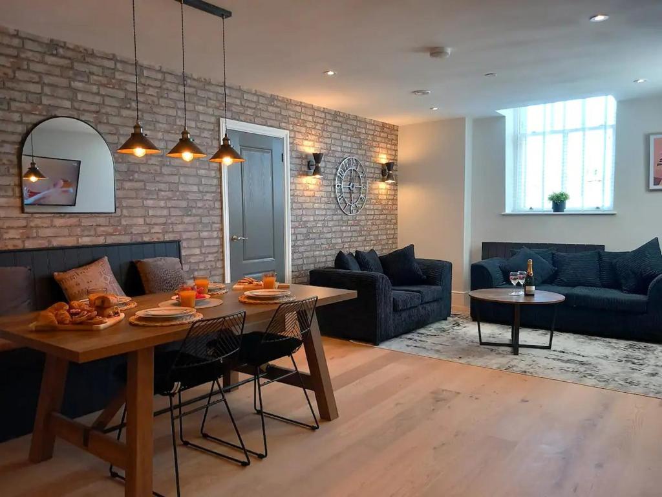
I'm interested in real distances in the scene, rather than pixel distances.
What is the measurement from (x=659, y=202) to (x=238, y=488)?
5.49 m

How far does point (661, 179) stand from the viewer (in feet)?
18.7

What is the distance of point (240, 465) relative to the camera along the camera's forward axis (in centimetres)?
263

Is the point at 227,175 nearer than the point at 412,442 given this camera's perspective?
No

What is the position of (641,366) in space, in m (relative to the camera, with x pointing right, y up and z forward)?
(2.50, -0.95, 4.16)

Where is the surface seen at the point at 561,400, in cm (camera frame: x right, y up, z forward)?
(154, -102, 345)

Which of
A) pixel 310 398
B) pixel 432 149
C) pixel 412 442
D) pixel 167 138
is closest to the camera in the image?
pixel 412 442

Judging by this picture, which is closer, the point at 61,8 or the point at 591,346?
the point at 61,8

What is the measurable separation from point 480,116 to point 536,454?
16.2ft

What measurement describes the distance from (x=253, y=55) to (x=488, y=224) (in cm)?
410

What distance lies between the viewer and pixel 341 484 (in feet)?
7.98

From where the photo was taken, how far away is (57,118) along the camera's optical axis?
11.8 feet

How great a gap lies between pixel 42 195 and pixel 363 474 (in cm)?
278

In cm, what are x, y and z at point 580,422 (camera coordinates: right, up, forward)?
(150, -104, 310)

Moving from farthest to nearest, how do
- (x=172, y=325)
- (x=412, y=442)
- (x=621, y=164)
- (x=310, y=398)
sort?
(x=621, y=164) > (x=310, y=398) > (x=412, y=442) > (x=172, y=325)

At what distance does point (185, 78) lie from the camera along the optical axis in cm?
444

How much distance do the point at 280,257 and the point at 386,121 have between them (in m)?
2.68

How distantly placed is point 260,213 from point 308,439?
2719mm

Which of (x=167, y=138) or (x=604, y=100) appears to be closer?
(x=167, y=138)

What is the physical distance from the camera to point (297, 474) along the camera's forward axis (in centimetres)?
254

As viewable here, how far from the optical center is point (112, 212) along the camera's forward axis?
3938 millimetres

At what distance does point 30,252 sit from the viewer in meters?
3.42

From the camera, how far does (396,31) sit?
3.50 meters
